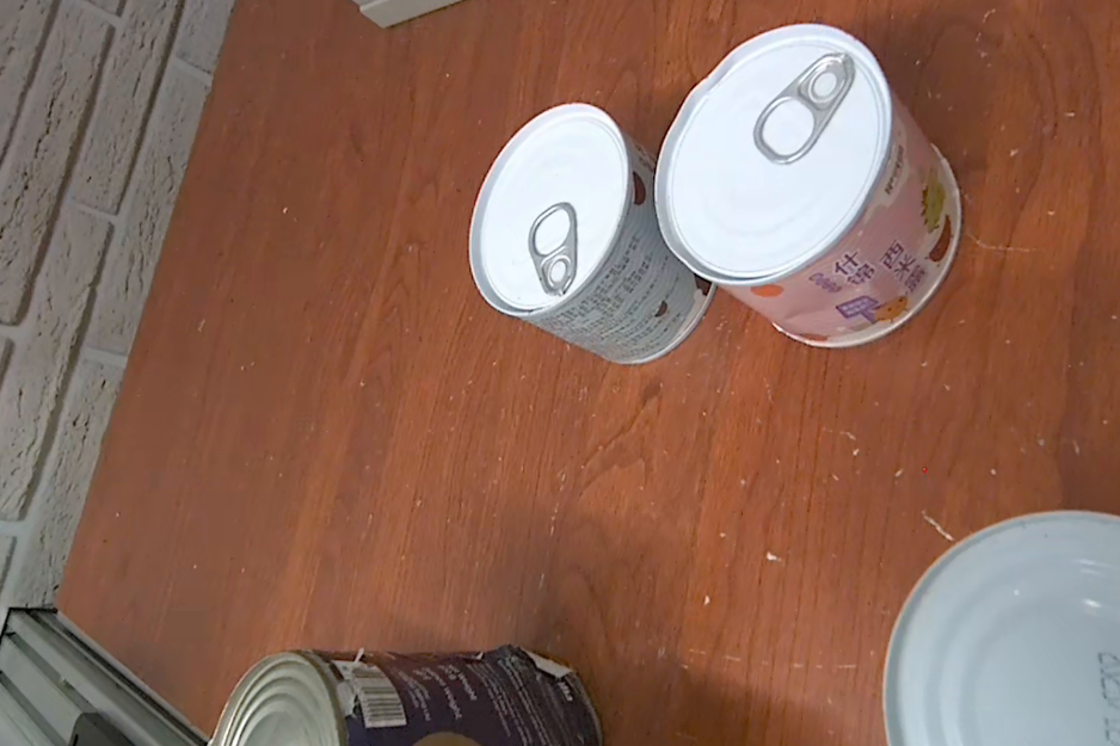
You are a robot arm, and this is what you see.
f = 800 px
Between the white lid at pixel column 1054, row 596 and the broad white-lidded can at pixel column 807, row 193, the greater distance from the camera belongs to the broad white-lidded can.
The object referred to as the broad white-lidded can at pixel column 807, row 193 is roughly 94 millimetres long.
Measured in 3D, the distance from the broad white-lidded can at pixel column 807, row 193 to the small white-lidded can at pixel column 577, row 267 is 84 millimetres.
